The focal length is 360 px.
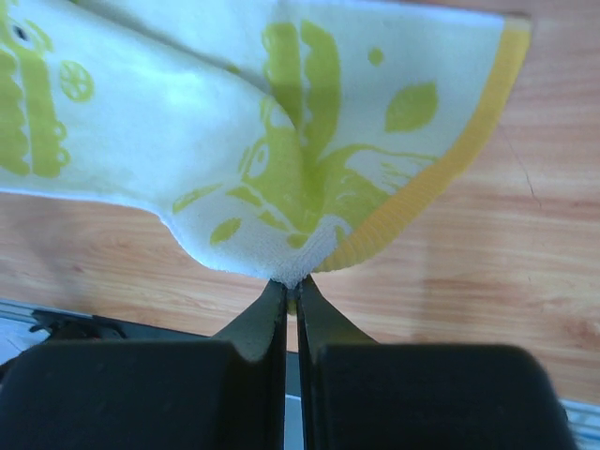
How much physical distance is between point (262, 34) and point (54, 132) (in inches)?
8.70

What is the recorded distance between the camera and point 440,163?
0.243 meters

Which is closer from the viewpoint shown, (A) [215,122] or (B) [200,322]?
(A) [215,122]

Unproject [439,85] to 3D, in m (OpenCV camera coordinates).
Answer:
(0.086, -0.083, 0.217)

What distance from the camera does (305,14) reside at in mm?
215

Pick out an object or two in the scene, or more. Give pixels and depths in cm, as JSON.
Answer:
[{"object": "towel", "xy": [281, 131], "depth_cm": 24.7}]

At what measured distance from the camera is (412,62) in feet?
0.700

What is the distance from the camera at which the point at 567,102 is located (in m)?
0.207

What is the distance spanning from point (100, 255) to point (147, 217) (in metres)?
0.131

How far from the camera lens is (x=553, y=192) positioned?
9.57 inches

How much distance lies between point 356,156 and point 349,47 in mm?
67

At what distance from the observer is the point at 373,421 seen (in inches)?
1.17

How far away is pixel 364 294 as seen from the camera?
36.6cm

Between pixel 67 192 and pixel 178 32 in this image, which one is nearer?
pixel 178 32

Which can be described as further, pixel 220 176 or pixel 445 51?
pixel 220 176

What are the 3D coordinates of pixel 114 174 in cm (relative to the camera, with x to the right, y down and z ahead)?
(-16.5, -4.4, 32.8)

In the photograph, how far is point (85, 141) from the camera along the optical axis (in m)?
0.319

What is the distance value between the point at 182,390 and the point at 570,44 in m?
0.247
